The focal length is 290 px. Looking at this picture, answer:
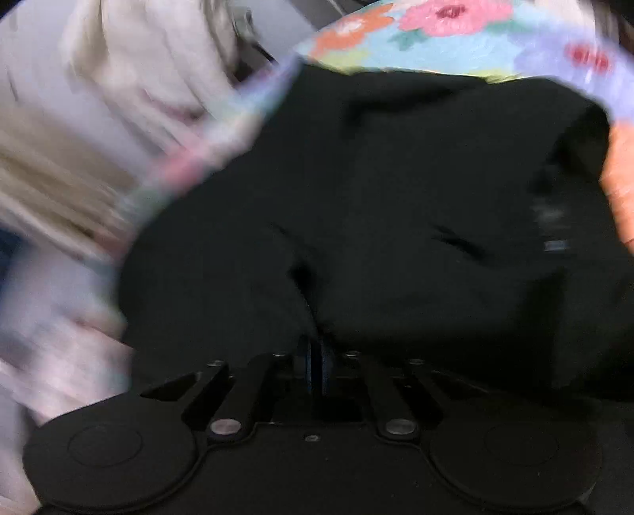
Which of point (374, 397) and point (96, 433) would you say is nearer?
point (96, 433)

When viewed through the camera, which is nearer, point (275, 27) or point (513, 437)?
point (513, 437)

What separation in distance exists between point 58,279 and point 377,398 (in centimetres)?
159.9

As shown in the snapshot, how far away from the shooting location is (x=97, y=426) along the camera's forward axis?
0.154ft

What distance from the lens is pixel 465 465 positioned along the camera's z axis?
1.61 inches

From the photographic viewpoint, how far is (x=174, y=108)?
770mm

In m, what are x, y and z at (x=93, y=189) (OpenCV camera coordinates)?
(-1.044, -0.416, 1.101)

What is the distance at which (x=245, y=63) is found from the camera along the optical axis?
720 millimetres

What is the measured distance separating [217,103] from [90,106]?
3.168ft

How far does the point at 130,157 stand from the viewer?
1300mm

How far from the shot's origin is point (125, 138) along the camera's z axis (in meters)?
1.206

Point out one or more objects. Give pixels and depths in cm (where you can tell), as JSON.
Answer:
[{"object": "pale hanging garment", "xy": [138, 79], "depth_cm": 64.4}, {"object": "floral bedspread", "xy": [436, 35]}]

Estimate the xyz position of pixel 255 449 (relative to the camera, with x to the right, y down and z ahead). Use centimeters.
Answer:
(-1.1, 3.5, 5.1)

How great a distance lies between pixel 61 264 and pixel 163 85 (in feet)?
3.370

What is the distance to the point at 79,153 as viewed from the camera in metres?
1.079

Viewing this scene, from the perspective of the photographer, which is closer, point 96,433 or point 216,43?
point 96,433

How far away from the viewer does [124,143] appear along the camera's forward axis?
4.020 feet

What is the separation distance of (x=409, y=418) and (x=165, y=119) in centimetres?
104.4
